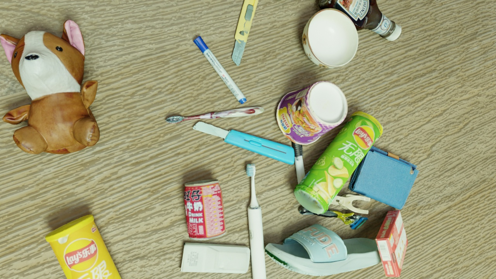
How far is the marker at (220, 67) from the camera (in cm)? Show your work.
Edge pixels: (196, 38), (244, 102)
Real size across the line of sight ≈ 15.0 cm
Size in pixels = √((244 - 196)² + (102 - 38)²) = 80 px
Focal length ≈ 360 px
Distance = focal length × real size / size in pixels = 360 × 15.0 / 80 = 67.5 cm
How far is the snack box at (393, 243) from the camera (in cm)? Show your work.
Edge pixels: (385, 217), (400, 274)
Real size across the line of sight ≈ 11.7 cm
Size in pixels = √((400 - 385)² + (274 - 217)²) = 59 px
Distance = focal length × real size / size in pixels = 360 × 11.7 / 59 = 71.4 cm
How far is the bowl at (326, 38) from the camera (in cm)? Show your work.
Edge pixels: (330, 8), (330, 68)
Real size across the line of sight ≈ 11.9 cm
Size in pixels = 68 - 8 = 60 px
Distance = focal length × real size / size in pixels = 360 × 11.9 / 60 = 71.4 cm
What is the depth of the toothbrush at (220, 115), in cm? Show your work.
Edge pixels: (165, 120), (263, 109)
Real size across the line of sight ≈ 18.2 cm
Size in pixels = √((263 - 165)² + (120 - 109)²) = 99 px
Distance = focal length × real size / size in pixels = 360 × 18.2 / 99 = 66.2 cm
